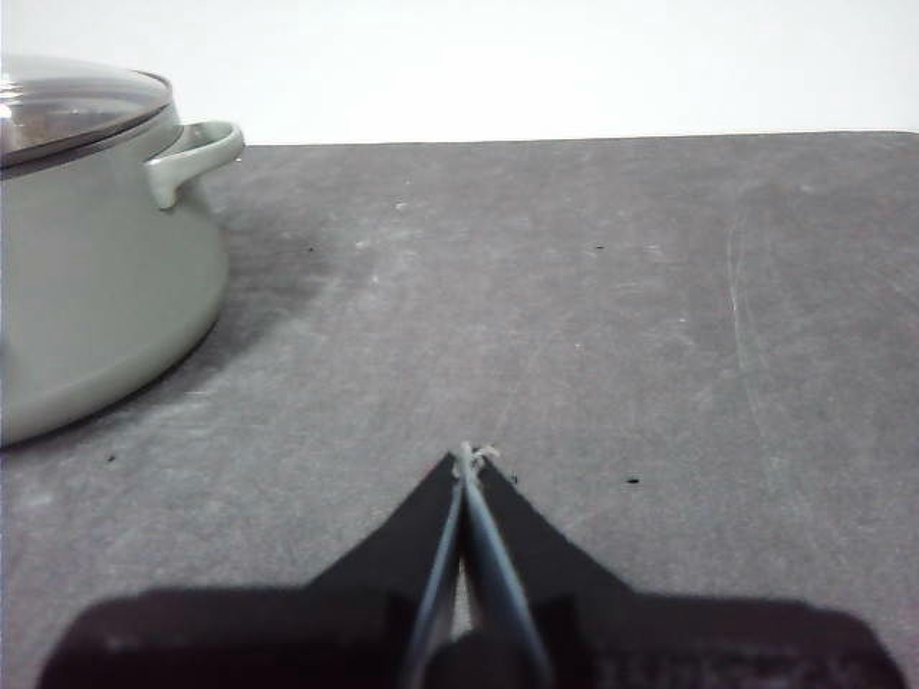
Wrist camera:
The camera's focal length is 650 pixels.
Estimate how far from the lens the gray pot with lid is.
30.4 cm.

